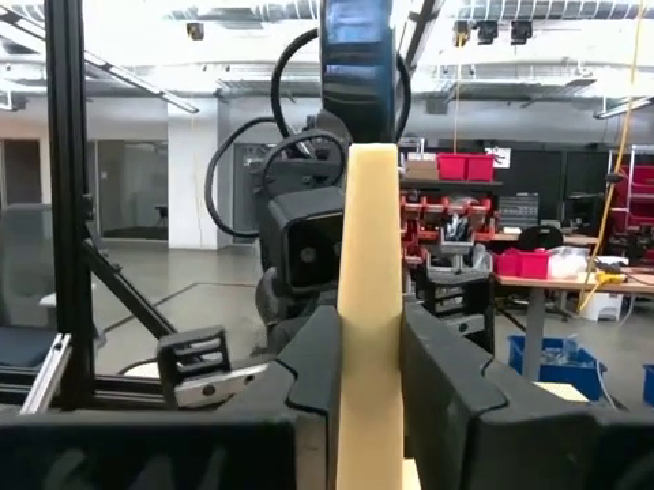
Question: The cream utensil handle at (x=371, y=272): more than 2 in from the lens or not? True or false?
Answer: True.

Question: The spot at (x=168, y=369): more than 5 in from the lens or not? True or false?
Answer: True.

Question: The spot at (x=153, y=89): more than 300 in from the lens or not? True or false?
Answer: False.

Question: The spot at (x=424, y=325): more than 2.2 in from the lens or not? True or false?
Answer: True.

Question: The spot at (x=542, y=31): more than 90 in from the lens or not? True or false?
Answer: True.

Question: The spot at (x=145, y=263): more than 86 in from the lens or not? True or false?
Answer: True.

